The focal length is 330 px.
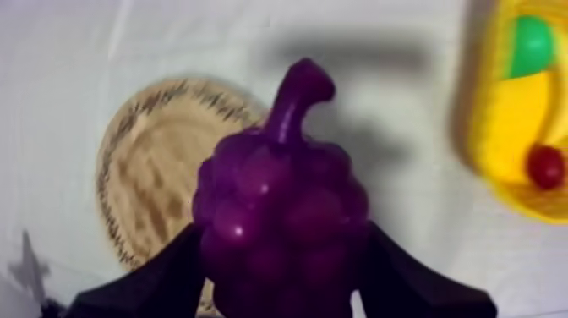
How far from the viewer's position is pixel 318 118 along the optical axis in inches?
13.76

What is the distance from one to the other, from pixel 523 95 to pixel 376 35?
181 mm

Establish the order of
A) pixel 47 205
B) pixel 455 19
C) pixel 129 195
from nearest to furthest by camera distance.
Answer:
1. pixel 455 19
2. pixel 129 195
3. pixel 47 205

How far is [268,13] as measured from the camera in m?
0.35

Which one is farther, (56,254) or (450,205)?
(56,254)

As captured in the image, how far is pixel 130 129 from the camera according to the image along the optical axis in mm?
397

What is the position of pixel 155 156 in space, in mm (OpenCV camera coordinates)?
(-176, -6, 395)

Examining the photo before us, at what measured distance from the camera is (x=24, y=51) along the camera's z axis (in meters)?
0.45

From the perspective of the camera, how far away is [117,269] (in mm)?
437

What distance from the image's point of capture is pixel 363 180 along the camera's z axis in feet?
1.14

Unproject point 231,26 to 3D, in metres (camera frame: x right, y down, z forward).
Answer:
(-0.073, -0.156, 0.357)

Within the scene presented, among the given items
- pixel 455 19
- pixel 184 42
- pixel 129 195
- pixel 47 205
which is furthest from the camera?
pixel 47 205

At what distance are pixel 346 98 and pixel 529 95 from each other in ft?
0.70

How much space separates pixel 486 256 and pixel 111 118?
1.695 ft

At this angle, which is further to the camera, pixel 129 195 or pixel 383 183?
pixel 129 195

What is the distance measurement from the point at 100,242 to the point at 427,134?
1.584ft

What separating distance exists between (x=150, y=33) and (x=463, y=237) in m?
0.46

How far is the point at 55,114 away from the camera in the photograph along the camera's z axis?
0.43 meters

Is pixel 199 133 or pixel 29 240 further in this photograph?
pixel 29 240

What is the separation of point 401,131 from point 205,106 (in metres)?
0.22

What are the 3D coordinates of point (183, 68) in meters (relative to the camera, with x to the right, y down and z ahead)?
(-0.134, -0.112, 0.375)

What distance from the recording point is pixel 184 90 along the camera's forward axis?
0.37 meters

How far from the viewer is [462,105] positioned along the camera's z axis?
1.035ft
